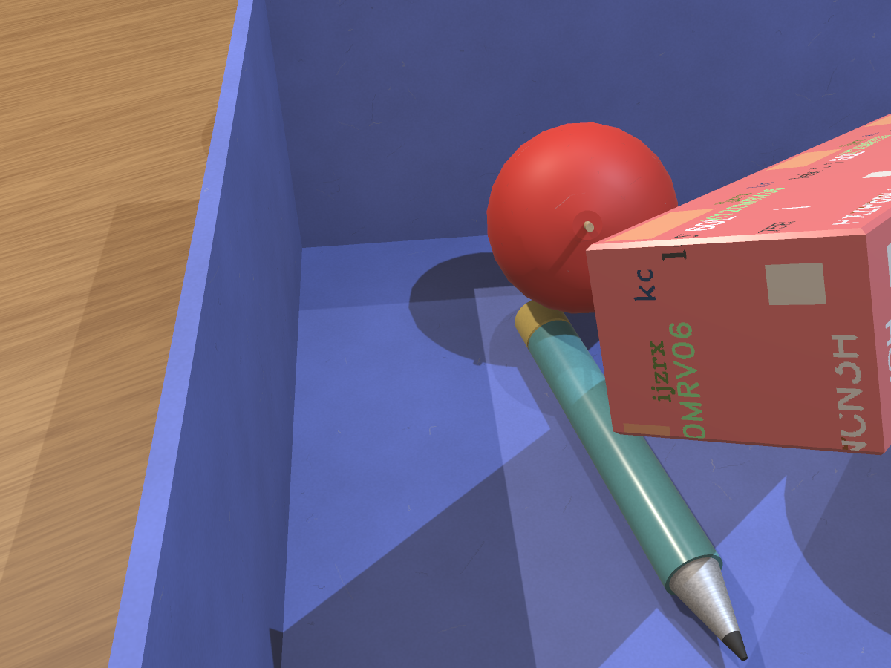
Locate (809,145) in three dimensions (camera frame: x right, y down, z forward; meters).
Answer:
(0.145, -0.075, 0.393)

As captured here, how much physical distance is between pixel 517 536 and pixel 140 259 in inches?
8.32

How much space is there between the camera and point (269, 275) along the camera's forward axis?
0.298m

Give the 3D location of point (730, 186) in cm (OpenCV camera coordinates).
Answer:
(5.7, -3.0, 19.9)

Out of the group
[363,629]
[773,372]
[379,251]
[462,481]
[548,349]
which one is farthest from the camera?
[379,251]

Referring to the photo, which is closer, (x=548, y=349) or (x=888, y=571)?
(x=888, y=571)

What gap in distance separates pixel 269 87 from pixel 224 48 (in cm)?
25.5

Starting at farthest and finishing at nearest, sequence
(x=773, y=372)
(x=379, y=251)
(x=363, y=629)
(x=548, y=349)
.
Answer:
(x=379, y=251) → (x=548, y=349) → (x=363, y=629) → (x=773, y=372)

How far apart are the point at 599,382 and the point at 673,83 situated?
5.00 inches

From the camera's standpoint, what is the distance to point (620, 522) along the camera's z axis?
296 mm

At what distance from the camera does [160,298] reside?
1.285 feet

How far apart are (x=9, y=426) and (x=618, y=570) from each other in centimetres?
21.1

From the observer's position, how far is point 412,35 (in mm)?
350

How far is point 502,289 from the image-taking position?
1.253ft

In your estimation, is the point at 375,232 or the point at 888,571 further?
the point at 375,232

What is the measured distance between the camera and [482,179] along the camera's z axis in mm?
391

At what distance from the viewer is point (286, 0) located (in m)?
0.338

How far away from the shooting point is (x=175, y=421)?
0.555 ft

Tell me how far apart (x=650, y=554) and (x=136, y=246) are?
25.7 cm

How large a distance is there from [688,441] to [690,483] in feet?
0.059

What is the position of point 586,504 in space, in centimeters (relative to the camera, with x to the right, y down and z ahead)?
(4.3, 5.2, 30.1)

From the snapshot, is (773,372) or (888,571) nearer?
(773,372)

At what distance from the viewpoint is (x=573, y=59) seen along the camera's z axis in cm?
36.1
